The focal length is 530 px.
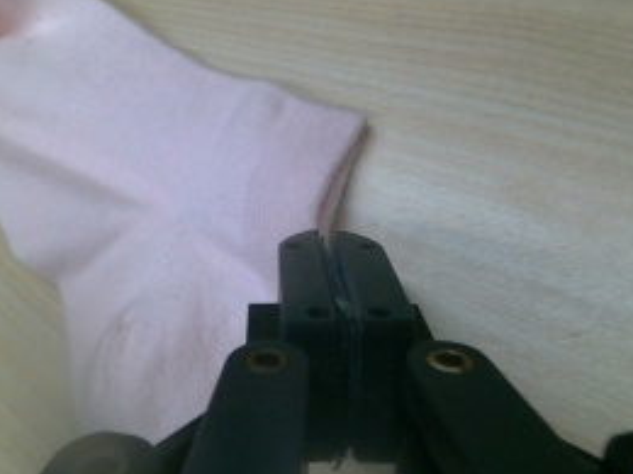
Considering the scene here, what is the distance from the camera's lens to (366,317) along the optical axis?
2.92 inches

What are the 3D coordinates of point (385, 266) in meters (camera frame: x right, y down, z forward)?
(0.011, 0.005, 0.087)

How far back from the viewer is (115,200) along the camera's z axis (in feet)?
0.461

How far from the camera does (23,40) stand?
0.179 metres

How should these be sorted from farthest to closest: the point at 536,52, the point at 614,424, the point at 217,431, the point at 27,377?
the point at 27,377, the point at 536,52, the point at 614,424, the point at 217,431

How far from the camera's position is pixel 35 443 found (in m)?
0.134

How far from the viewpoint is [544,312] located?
0.331 ft

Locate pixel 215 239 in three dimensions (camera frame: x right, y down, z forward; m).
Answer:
(-0.022, 0.001, 0.115)

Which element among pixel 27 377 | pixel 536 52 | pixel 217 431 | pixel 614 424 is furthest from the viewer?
pixel 27 377

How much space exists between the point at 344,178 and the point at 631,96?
0.188 ft

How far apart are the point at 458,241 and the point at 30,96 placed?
0.477 feet

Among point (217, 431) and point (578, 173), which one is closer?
point (217, 431)

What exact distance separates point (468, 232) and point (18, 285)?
12.9cm

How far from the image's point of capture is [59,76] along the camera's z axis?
16.7 cm

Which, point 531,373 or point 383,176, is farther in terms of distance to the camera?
point 383,176

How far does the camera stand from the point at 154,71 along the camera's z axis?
0.154 m

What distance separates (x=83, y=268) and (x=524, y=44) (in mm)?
120

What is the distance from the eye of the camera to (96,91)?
6.29 inches

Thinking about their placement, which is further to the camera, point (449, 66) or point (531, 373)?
point (449, 66)

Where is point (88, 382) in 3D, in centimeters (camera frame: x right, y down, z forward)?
(-5.5, 3.5, 12.4)

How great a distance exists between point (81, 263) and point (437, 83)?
0.333 feet

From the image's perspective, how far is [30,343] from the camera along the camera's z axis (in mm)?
145
